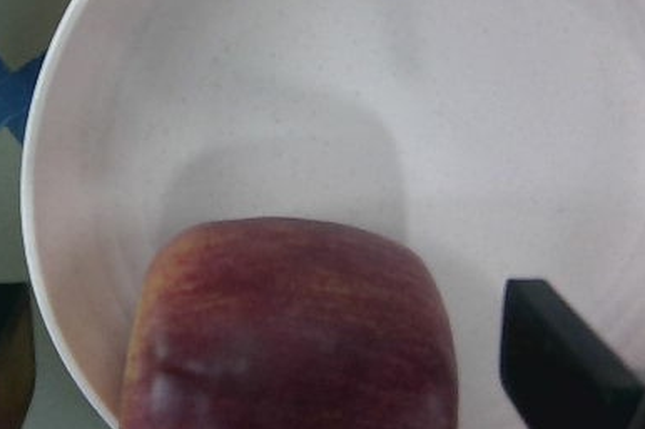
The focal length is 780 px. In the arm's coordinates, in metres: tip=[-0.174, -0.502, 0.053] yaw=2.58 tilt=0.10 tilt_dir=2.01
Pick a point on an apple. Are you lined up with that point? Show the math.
Apple: at (289, 384)
Spot straight below the gripper: (265, 299)
Offset right in the picture ≈ 0.003 m
Offset up in the picture ≈ -0.008 m
Picture right, in the arm's axes = (cos(yaw), sin(yaw)) = (cos(2.58), sin(2.58)) = (-0.846, 0.533)
Picture up, in the arm's axes = (-sin(yaw), cos(yaw)) = (-0.533, -0.846)
Move = offset right · picture right + offset up · picture up = 0.003 · (-0.846, 0.533) + (-0.008) · (-0.533, -0.846) = (0.002, 0.008) m
Target = tip + move = (-0.174, -0.502) + (0.002, 0.008) = (-0.172, -0.494) m
Length of the move = √(0.002² + 0.008²) = 0.008 m
Lined up (within 0.02 m)? 0.008 < 0.02, so yes
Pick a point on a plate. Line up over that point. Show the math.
Plate: at (420, 14)
Spot straight below the gripper: (265, 299)
Offset right in the picture ≈ 0.046 m
Offset up in the picture ≈ 0.050 m
Picture right, in the arm's axes = (cos(yaw), sin(yaw)) = (cos(2.58), sin(2.58)) = (-0.846, 0.533)
Picture up, in the arm's axes = (-sin(yaw), cos(yaw)) = (-0.533, -0.846)
Move = offset right · picture right + offset up · picture up = 0.046 · (-0.846, 0.533) + 0.050 · (-0.533, -0.846) = (-0.066, -0.018) m
Target = tip + move = (-0.174, -0.502) + (-0.066, -0.018) = (-0.240, -0.520) m
Length of the move = √((-0.066)² + (-0.018)²) = 0.068 m
Lined up to begin with (within 0.02 m)? 0.068 ≥ 0.02, so no
